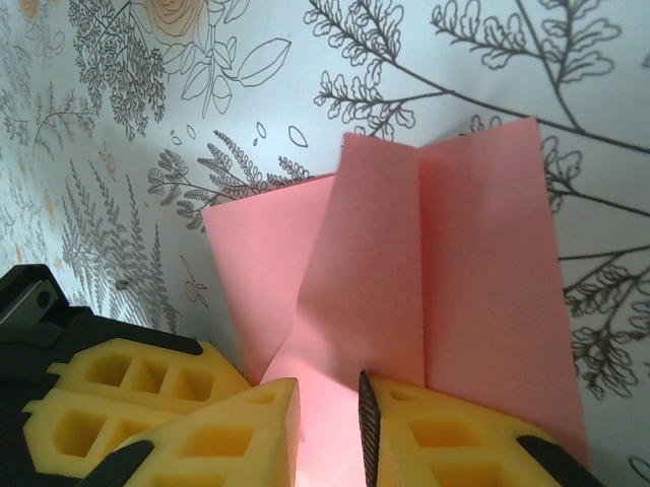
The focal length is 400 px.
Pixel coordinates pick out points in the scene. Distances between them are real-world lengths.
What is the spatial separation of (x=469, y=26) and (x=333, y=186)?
0.04m

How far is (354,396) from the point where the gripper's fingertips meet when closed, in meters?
0.006

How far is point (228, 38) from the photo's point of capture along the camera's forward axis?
0.10m

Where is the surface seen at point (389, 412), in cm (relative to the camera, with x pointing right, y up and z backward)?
(1.1, -3.0, -7.1)

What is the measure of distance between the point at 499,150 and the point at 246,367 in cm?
10.3

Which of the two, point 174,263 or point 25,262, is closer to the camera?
point 174,263

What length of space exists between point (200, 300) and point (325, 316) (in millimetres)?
68

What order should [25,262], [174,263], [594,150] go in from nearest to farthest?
1. [594,150]
2. [174,263]
3. [25,262]

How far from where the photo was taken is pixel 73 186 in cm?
21.7

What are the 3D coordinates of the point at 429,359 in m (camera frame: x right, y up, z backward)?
(0.020, -0.023, -0.078)

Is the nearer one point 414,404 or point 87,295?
point 414,404

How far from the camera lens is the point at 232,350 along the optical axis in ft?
0.44

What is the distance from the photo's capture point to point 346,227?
83 millimetres

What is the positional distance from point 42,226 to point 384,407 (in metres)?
0.31

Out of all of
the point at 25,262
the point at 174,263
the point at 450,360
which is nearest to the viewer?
the point at 450,360

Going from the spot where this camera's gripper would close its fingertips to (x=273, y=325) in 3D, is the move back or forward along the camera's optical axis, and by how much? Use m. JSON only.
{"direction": "forward", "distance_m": 0.018}

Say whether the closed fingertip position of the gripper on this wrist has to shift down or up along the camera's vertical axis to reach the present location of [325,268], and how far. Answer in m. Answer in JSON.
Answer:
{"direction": "up", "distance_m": 0.030}

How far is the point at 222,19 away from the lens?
101mm

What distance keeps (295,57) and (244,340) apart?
8.3 centimetres

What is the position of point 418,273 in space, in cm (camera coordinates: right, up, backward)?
(1.7, -0.6, -7.5)

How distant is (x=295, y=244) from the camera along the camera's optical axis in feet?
0.32

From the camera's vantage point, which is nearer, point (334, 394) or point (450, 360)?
point (450, 360)

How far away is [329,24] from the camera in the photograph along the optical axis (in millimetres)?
79

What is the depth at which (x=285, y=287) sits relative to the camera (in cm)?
10.4

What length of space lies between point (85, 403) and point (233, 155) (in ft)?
0.25

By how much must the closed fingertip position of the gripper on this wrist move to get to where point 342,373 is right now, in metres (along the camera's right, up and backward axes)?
(0.002, 0.004, -0.001)

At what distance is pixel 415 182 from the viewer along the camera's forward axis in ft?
0.24
